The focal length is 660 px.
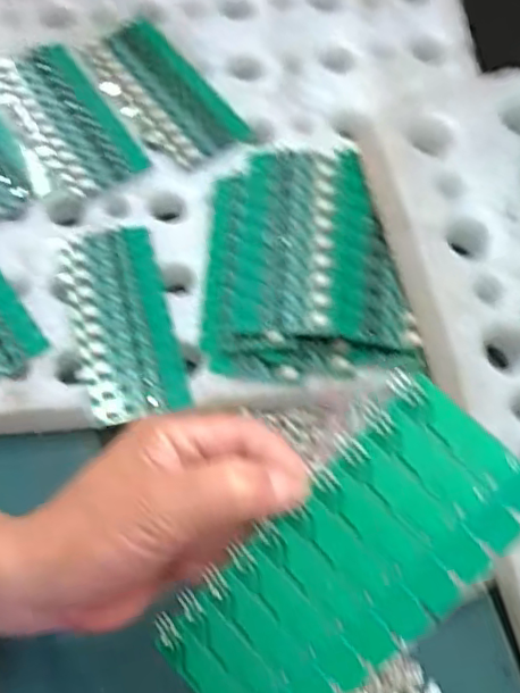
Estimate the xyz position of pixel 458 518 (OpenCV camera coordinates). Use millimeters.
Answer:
(65, 59, 219)

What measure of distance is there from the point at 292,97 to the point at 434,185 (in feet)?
0.543

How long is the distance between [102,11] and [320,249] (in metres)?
0.299

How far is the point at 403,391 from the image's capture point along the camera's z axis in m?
0.236

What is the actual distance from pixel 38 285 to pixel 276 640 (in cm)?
31.4

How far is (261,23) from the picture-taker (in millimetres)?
594

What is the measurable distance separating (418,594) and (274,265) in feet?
0.899

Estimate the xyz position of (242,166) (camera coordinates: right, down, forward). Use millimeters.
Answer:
(-16, -116, 506)

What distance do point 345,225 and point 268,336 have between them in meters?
0.092

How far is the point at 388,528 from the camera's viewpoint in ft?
0.737

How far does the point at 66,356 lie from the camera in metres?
0.426

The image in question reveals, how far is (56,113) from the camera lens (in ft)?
1.730

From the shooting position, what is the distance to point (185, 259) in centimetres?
47.7

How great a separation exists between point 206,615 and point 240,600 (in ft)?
0.049

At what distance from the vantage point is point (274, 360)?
0.433 m

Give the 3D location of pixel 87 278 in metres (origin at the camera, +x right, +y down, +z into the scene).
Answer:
(-0.117, -0.039, 0.455)

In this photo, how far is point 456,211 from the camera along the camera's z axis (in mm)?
442

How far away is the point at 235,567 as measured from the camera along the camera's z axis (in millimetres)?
234
